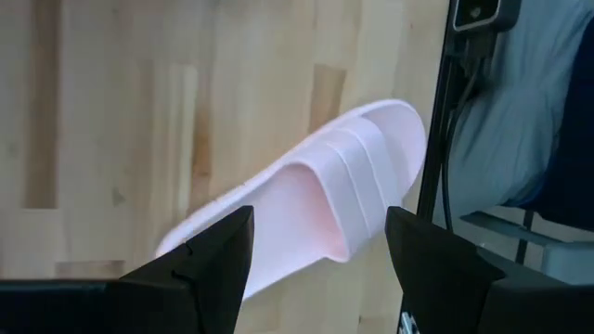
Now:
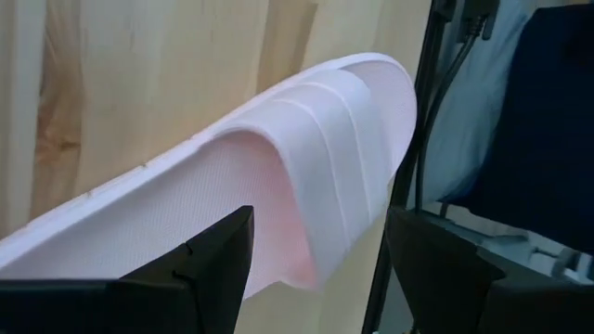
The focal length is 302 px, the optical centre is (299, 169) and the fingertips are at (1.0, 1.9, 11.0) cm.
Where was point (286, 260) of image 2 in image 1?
[329, 243]
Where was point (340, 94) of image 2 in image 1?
[359, 137]
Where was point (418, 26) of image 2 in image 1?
[430, 68]
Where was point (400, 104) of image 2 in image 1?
[411, 135]
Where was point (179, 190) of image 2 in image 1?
[263, 198]
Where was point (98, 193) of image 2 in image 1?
[220, 201]
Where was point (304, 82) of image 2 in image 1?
[337, 127]
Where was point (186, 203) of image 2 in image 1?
[267, 206]
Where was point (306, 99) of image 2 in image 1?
[336, 142]
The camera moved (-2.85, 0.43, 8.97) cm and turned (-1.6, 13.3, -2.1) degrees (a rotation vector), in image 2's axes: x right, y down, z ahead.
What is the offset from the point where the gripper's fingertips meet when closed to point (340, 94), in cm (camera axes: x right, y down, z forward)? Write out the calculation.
Same point in image 1: (359, 137)
Lens distortion: small
Corrected for the turn = (359, 137) rotated by (1.6, -13.3, 2.1) degrees = (289, 130)
Shift in x = 289 - 340 = -51 px
Pixels from centre = 289 - 299 = -10 px
Depth = (focal length * move right - pixels from centre * move ahead) / shift = (302 * (-2.85) - (-10) * 8.97) / (-51) = (-860.7 - (-89.7)) / (-51) = -771 / (-51) = 15.1 cm
Right of the camera = (x - centre x) * depth / focal length = (340 - 299) * 15.1 / 302 = 2.1 cm
Down from the camera = (y - centre y) * depth / focal length = (94 - 169) * 15.1 / 302 = -3.8 cm
Offset = (right, down, depth) - fingertips = (2.1, -3.8, 15.1) - (1.0, 1.9, 11.0) = (1.1, -5.7, 4.1) cm
Would closing now pinch that exact spot? no
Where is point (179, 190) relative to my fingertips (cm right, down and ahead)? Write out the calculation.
Same point in image 1: (263, 198)
Lens distortion: small
Corrected for the turn = (263, 198) rotated by (1.6, -13.3, 2.1) degrees = (188, 188)
Shift in x = 188 - 179 = 9 px, too small to triangulate
Depth by eye ~ 15.4 cm
Right of the camera = (x - centre x) * depth / focal length = (179 - 299) * 15.4 / 302 = -6.1 cm
Down from the camera = (y - centre y) * depth / focal length = (190 - 169) * 15.4 / 302 = 1.1 cm
Offset = (right, down, depth) - fingertips = (-6.1, 1.1, 15.4) - (1.0, 1.9, 11.0) = (-7.1, -0.8, 4.4) cm
Would closing now pinch that exact spot? no
